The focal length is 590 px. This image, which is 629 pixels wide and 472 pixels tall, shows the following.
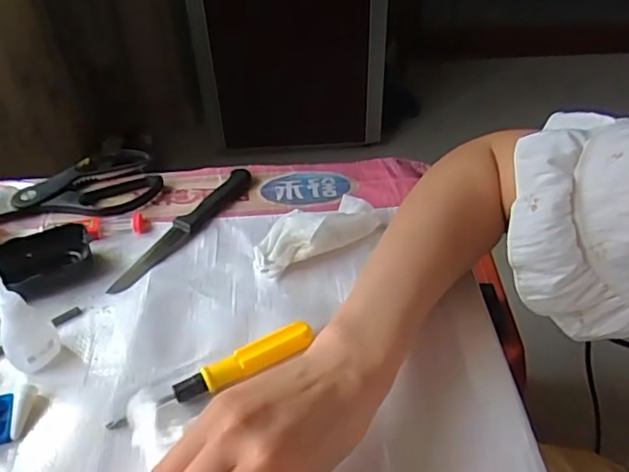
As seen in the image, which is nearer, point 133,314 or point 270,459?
point 270,459

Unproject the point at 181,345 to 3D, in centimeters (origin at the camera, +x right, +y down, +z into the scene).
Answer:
(-9.6, 8.0, 42.5)

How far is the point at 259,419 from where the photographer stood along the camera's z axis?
284 millimetres

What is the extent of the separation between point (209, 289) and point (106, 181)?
7.20 inches

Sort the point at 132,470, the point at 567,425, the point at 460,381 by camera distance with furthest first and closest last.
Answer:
the point at 567,425 > the point at 460,381 > the point at 132,470

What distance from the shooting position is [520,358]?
788mm

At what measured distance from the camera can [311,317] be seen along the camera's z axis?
451mm

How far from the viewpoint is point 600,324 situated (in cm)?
40.1

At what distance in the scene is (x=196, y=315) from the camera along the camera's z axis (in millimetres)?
449

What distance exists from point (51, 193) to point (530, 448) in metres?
0.461

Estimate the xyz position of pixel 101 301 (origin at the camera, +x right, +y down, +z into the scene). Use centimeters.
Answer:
(-16.7, 5.1, 46.0)

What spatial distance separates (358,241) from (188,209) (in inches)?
6.37

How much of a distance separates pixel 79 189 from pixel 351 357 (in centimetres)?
34.7

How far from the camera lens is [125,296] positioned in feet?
1.520

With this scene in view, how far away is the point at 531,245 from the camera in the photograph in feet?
1.194

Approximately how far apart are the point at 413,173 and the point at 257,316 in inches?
9.57

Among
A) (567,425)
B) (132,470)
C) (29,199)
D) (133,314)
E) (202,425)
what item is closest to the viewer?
(202,425)

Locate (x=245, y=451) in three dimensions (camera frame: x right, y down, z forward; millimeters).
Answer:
(-33, 101, 275)

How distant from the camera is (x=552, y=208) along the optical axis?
358 mm

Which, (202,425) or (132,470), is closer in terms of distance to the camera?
(202,425)

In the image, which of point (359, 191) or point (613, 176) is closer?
point (613, 176)

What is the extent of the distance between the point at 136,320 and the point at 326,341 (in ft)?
0.557

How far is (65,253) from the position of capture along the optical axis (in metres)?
0.492
